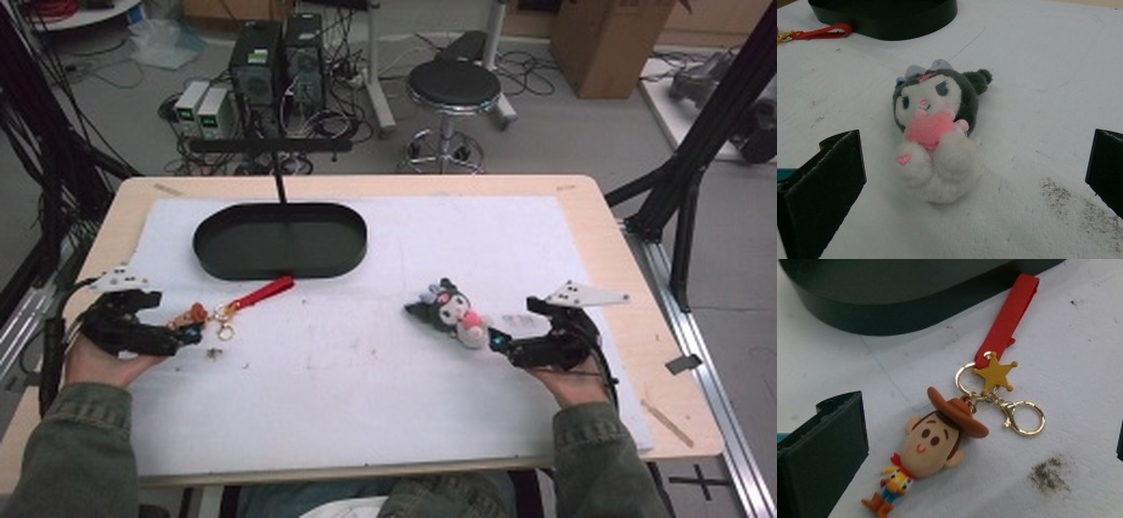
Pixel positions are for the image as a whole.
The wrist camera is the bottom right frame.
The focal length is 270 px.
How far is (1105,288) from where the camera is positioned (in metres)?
0.241

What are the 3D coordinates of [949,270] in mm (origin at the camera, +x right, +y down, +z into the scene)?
(0, -109, 243)

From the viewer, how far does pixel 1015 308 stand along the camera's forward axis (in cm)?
20.6

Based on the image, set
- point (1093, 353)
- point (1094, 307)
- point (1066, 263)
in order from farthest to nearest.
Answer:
1. point (1066, 263)
2. point (1094, 307)
3. point (1093, 353)

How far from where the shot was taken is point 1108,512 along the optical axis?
0.458ft

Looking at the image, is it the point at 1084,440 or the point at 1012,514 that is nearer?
the point at 1012,514

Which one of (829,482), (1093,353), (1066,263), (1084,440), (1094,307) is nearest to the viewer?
(829,482)

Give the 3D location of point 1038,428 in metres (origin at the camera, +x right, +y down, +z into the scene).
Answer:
(0.056, 0.025, 0.164)

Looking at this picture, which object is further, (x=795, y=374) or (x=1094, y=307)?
(x=1094, y=307)

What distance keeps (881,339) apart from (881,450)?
0.279ft

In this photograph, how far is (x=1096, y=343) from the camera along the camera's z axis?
20.4cm

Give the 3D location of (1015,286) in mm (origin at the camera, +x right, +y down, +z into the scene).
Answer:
(54, -85, 216)

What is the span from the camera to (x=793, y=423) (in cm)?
16.2

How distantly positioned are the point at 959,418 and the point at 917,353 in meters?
0.077

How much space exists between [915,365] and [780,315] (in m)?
0.115

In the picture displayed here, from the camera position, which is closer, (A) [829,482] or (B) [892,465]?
(A) [829,482]

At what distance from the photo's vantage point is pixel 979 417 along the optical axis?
0.168 metres

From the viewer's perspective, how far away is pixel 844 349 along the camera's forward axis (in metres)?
0.193

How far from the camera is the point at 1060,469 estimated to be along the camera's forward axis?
0.151 m

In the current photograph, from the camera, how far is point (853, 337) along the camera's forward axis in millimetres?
199

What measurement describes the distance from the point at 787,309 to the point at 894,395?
0.119 meters

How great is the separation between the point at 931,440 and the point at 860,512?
2.05 inches

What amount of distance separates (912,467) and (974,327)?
12.1cm
